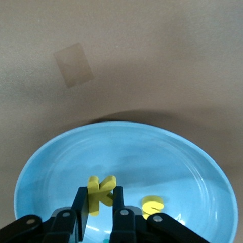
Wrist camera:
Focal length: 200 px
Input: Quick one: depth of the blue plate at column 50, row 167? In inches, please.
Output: 6.7 in.
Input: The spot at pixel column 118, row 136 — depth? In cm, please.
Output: 16.0 cm.
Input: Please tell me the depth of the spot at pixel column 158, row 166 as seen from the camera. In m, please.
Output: 0.170 m.
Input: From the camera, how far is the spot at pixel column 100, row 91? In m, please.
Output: 0.158 m.
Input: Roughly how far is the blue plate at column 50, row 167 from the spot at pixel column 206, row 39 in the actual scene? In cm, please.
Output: 16.1 cm.
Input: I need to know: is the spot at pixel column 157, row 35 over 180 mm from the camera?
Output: No.
